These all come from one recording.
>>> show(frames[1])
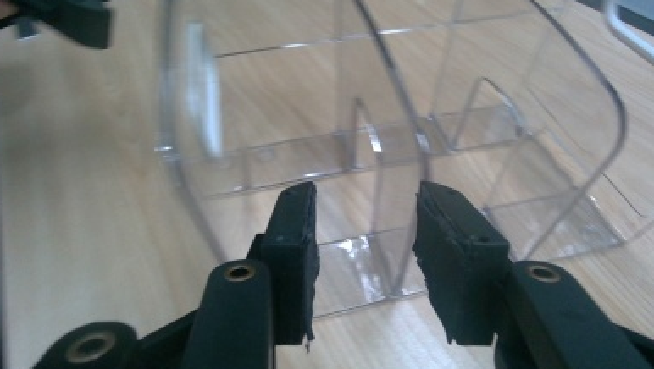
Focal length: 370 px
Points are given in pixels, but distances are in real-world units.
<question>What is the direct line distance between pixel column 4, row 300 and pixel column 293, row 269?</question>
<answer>about 248 mm</answer>
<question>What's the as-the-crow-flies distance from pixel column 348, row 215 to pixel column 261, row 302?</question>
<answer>about 193 mm</answer>
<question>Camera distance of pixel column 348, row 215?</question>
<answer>about 253 mm</answer>
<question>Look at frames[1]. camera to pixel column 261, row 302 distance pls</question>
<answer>about 62 mm</answer>
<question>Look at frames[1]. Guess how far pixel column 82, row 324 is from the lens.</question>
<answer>about 214 mm</answer>
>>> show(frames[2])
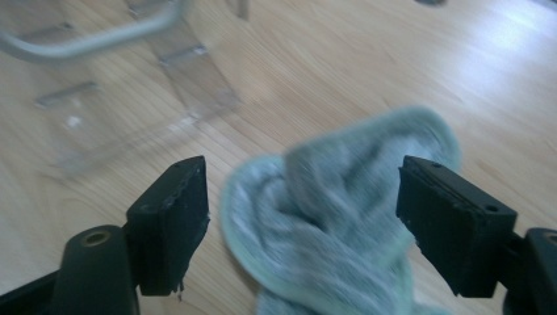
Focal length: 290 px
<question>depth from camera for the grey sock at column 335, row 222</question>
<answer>about 172 mm</answer>
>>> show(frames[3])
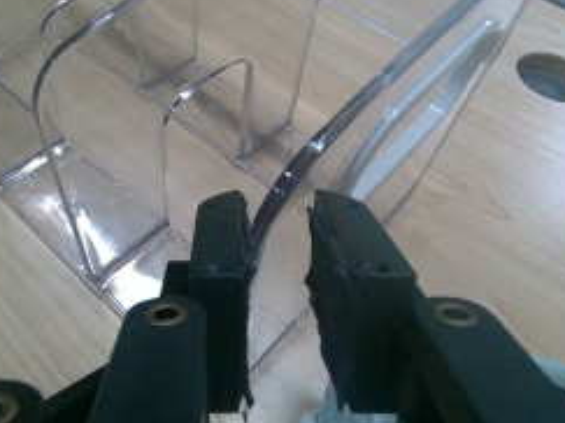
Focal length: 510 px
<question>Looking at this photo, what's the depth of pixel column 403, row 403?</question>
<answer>about 76 mm</answer>
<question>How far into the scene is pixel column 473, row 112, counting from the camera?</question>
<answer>about 321 mm</answer>
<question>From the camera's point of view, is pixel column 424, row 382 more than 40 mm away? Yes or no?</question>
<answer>yes</answer>
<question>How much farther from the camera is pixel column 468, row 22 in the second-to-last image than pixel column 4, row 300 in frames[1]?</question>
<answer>93 mm</answer>
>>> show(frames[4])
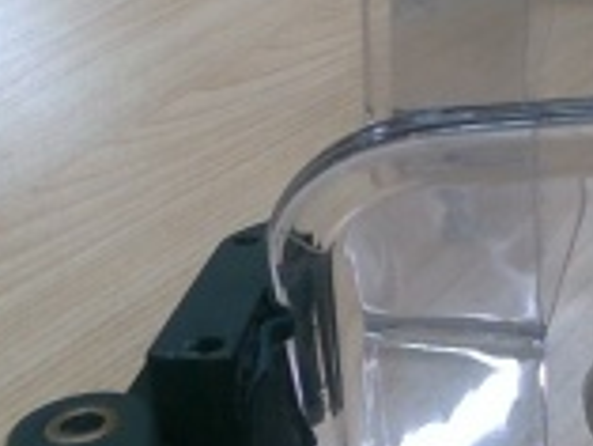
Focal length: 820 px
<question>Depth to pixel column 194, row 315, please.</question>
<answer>about 89 mm</answer>
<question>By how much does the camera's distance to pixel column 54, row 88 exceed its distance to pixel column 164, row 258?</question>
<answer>about 53 mm</answer>
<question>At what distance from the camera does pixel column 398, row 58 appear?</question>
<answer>about 291 mm</answer>
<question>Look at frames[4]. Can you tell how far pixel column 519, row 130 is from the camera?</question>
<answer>about 82 mm</answer>
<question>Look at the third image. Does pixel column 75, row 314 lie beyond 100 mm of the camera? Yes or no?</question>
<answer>yes</answer>
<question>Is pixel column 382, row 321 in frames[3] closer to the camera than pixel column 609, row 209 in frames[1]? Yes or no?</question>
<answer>yes</answer>
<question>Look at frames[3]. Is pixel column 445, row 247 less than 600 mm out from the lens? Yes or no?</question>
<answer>yes</answer>
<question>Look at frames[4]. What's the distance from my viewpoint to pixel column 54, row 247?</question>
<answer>about 250 mm</answer>
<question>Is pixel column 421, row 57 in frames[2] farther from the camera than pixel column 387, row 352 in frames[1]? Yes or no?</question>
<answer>yes</answer>
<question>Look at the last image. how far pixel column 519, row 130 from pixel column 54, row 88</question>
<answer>about 239 mm</answer>
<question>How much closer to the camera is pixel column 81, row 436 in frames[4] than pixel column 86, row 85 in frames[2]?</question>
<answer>161 mm</answer>
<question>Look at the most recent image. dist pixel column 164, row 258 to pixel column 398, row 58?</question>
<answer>about 110 mm</answer>
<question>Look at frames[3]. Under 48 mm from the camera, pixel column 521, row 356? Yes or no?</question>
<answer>no</answer>
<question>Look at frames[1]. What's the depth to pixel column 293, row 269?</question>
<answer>about 74 mm</answer>
